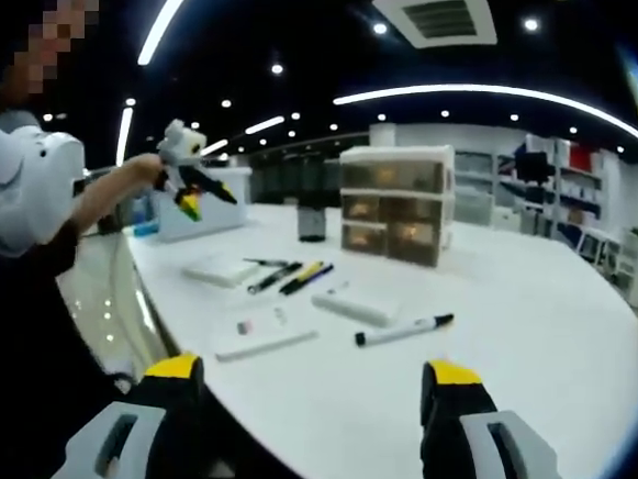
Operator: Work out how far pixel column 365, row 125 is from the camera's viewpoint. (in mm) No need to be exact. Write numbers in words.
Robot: five thousand one hundred seventy-two millimetres
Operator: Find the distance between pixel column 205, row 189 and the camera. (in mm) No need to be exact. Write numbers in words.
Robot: four hundred twenty-four millimetres
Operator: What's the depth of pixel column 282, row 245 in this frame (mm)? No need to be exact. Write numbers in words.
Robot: six hundred twenty-three millimetres
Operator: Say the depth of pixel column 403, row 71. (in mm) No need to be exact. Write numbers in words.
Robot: two thousand eight hundred sixty-seven millimetres
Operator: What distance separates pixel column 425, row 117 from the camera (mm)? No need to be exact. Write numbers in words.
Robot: four thousand three hundred ninety-two millimetres
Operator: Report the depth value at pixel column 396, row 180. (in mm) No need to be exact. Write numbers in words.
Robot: four hundred nineteen millimetres
